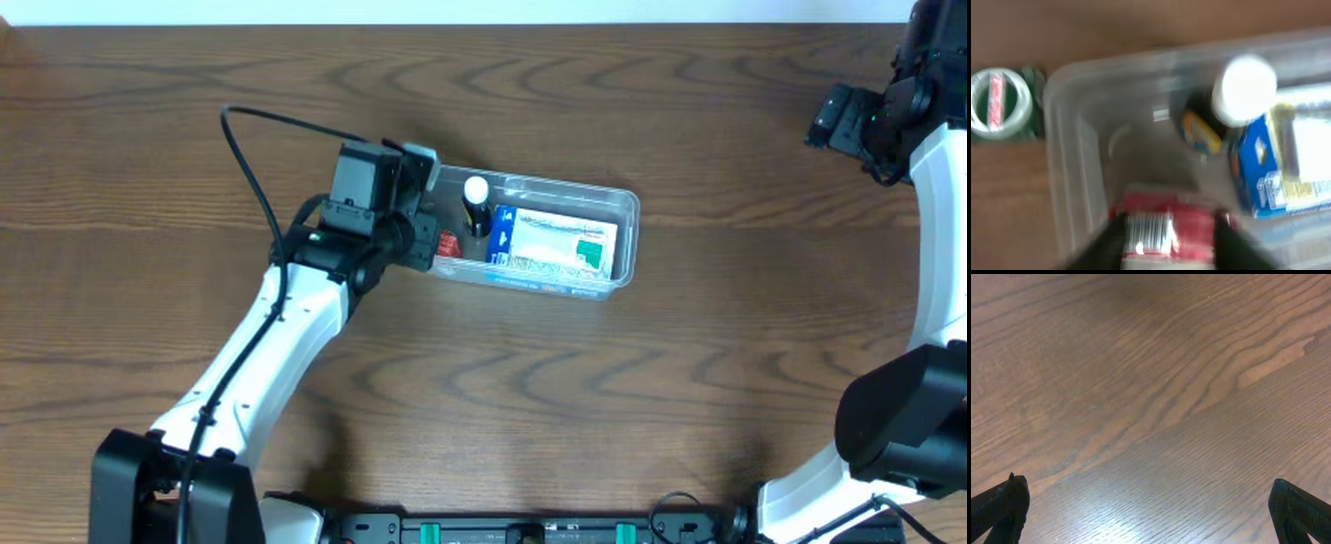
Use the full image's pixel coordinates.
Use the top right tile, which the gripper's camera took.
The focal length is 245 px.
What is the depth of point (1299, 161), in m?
0.184
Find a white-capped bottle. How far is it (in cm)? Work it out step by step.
Location: (1245, 88)
Edges: (1213, 87), (1247, 124)
Span in pixels = √((1247 − 1213)² + (124 − 87)²) = 50 px
Actual span ≈ 2.8 cm
Distance = focal length × actual span ÷ span in pixels = 245 × 2.8 ÷ 50 = 13.7 cm
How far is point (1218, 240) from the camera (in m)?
0.072
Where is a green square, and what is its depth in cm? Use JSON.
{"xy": [995, 101], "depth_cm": 20.2}
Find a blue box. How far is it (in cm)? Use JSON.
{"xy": [1273, 192], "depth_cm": 19.9}
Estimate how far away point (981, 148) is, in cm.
22.1
